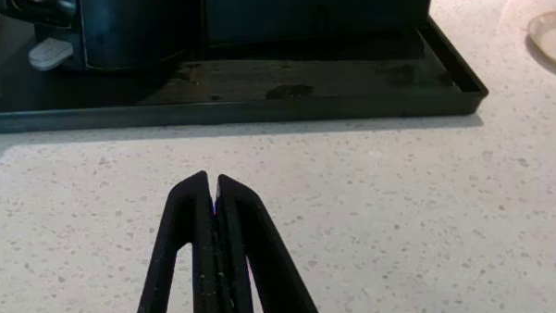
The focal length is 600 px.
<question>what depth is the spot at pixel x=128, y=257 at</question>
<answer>The spot at pixel x=128, y=257 lies at roughly 30.5 cm from the camera.</answer>
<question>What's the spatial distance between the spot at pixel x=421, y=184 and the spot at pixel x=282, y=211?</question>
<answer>As the crow flies, the spot at pixel x=421, y=184 to the spot at pixel x=282, y=211 is 8.8 cm.</answer>
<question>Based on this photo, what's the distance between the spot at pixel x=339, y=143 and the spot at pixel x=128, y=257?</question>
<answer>distance from the spot at pixel x=339, y=143 to the spot at pixel x=128, y=257 is roughly 16.5 cm</answer>
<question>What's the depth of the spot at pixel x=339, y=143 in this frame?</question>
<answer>The distance from the camera to the spot at pixel x=339, y=143 is 40.3 cm.</answer>
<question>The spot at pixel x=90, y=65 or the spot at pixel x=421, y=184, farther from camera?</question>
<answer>Out of the spot at pixel x=90, y=65 and the spot at pixel x=421, y=184, the one further from the camera is the spot at pixel x=90, y=65.</answer>
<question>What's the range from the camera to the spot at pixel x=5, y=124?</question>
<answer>The distance between the lens and the spot at pixel x=5, y=124 is 37.3 cm.</answer>
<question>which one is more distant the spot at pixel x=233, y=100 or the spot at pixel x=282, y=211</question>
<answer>Between the spot at pixel x=233, y=100 and the spot at pixel x=282, y=211, the object deeper in the scene is the spot at pixel x=233, y=100.</answer>
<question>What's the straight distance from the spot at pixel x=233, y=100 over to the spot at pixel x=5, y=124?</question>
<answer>The vector from the spot at pixel x=233, y=100 to the spot at pixel x=5, y=124 has a length of 15.8 cm.</answer>
